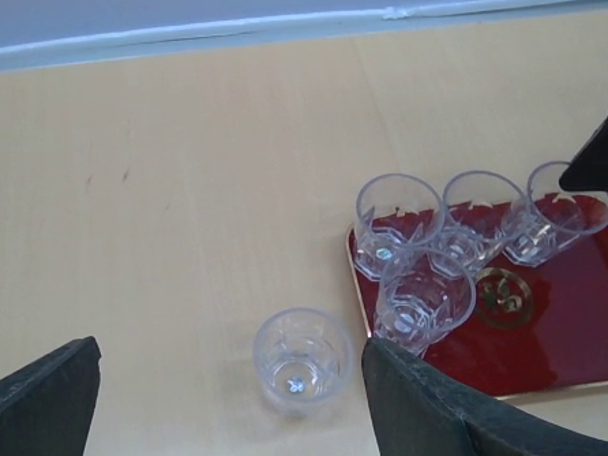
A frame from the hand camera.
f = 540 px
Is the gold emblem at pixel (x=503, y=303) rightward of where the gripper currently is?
Yes.
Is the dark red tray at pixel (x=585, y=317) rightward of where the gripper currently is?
Yes.
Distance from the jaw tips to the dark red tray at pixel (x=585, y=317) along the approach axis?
~16.7cm.
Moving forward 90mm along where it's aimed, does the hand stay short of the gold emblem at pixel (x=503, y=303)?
Yes.
